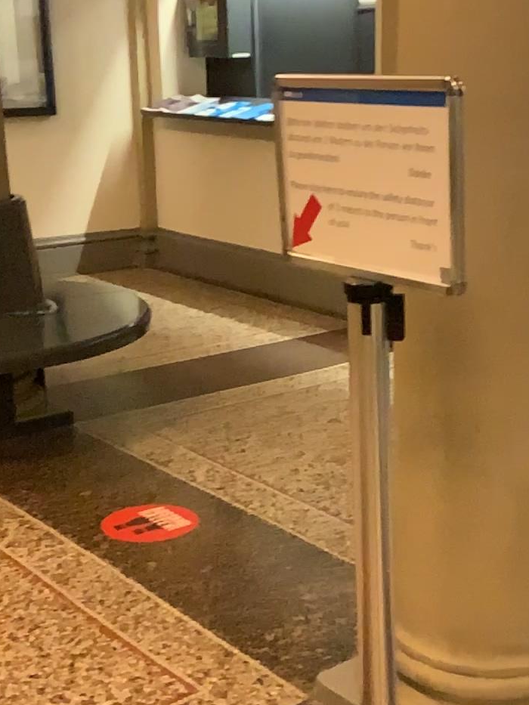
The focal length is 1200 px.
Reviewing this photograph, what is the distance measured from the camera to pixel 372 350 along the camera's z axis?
7.45ft

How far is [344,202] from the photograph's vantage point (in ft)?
6.38

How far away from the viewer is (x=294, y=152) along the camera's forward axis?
2021mm

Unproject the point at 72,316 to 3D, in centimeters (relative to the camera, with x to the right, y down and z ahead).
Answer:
(-69, -13, 436)

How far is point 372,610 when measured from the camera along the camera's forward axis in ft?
7.54

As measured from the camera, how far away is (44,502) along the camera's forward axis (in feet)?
12.6

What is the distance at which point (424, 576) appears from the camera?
2390 mm

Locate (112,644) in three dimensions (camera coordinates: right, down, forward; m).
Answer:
(-0.37, 0.71, 2.93)

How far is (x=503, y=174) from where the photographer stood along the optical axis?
83.2 inches

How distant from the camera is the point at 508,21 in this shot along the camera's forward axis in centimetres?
204

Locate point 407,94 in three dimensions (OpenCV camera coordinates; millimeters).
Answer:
(216, -389, 1811)

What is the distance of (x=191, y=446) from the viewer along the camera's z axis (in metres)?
4.33
